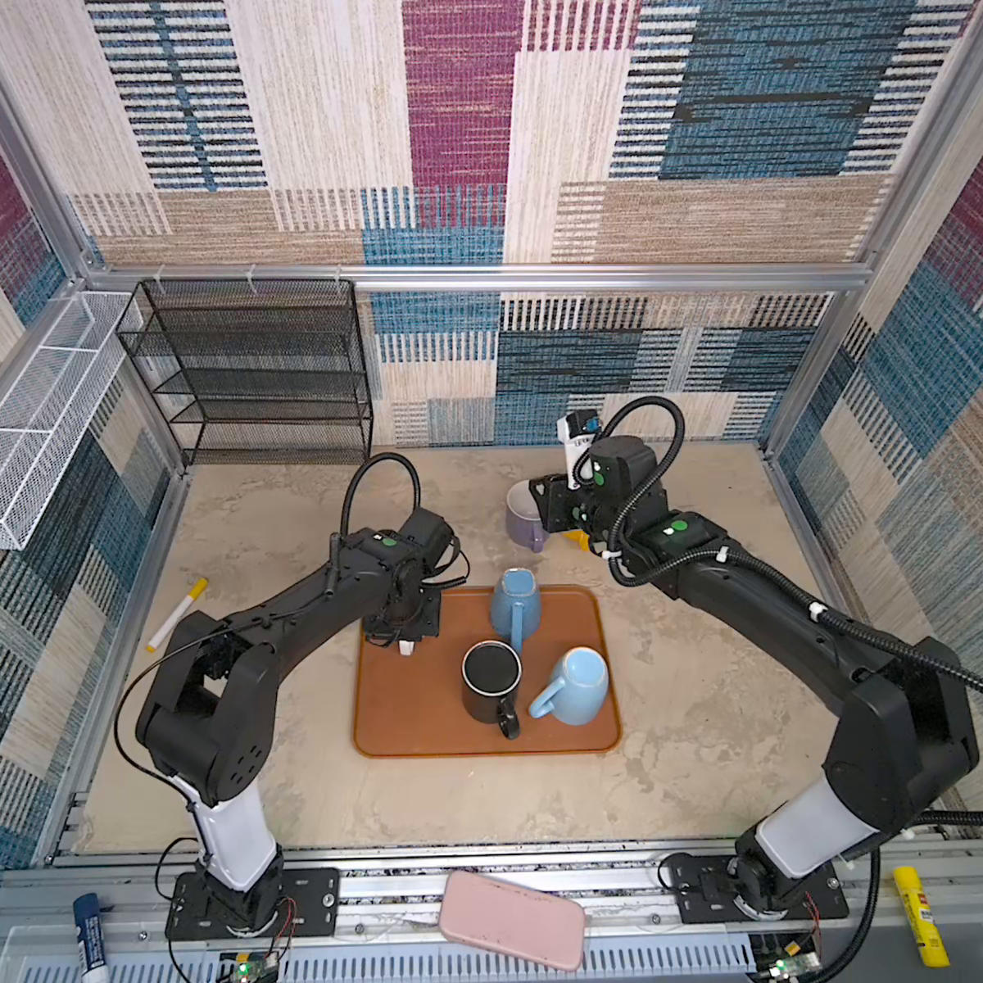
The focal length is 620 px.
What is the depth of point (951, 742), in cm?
46.4
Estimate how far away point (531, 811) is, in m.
0.82
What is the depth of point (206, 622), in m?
0.50
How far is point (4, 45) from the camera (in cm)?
73.9
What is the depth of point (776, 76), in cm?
77.4
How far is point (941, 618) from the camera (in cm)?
85.3
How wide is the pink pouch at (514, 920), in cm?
6.9
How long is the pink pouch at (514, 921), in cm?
17.2
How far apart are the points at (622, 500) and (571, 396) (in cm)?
57.5
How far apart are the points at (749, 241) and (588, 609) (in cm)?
61.9
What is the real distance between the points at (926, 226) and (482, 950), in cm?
110.0
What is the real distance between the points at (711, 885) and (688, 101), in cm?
97.8
